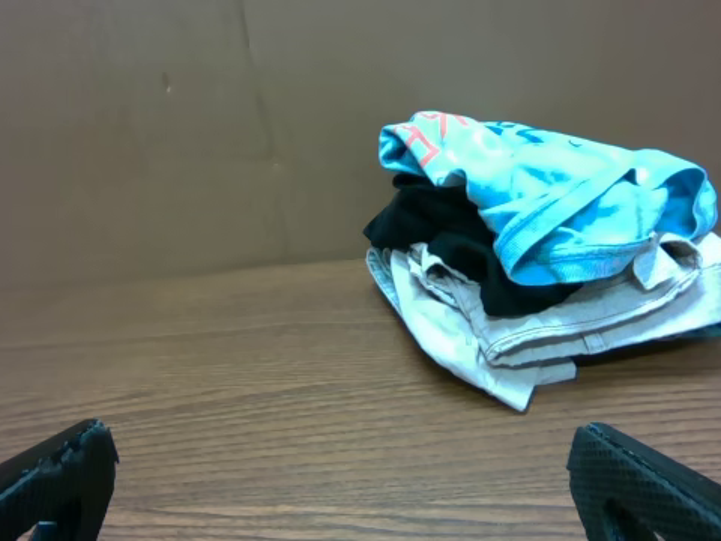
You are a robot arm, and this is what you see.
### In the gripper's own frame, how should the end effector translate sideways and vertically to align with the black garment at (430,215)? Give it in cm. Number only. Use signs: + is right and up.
[7.7, -6.6]

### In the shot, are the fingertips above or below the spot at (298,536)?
above

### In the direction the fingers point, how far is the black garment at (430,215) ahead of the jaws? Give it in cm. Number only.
34.2

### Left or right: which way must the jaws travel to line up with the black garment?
right

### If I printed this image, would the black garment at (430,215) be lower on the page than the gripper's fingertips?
no

